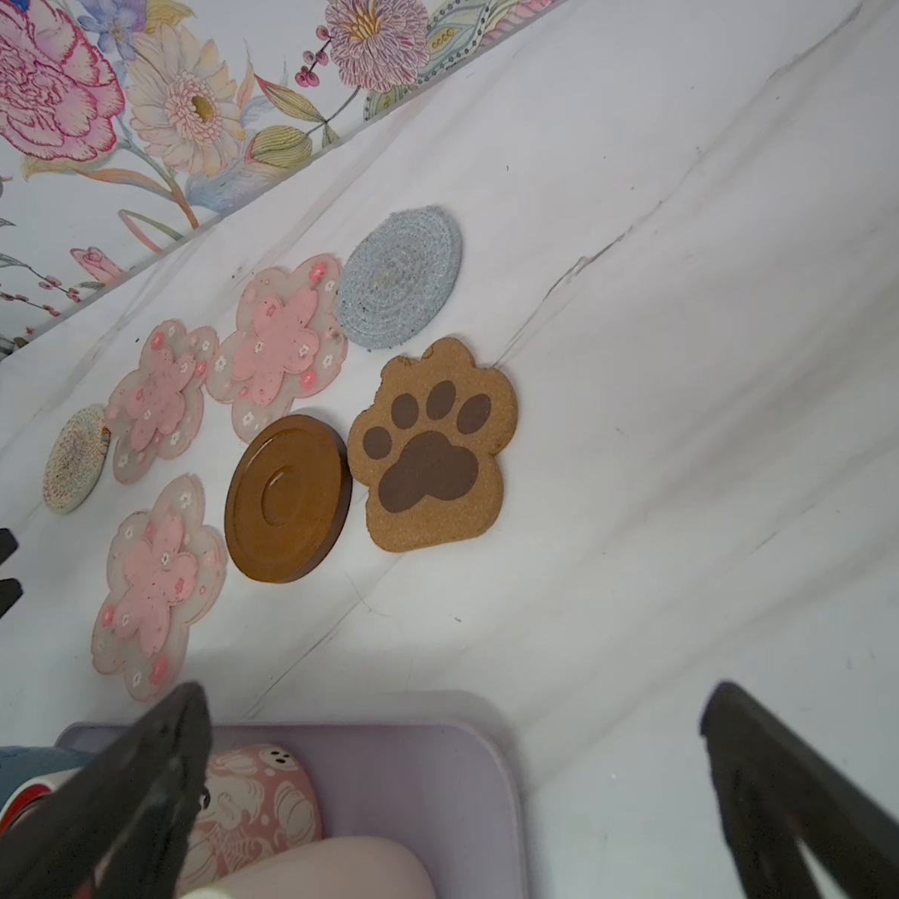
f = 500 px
fingertip plane to the pink floral mug at pixel (249, 802) (centimetres):
7.6
planar end effector move to the pink floral mug at pixel (249, 802) (centimetres):
left: 9.3, down: 16.9
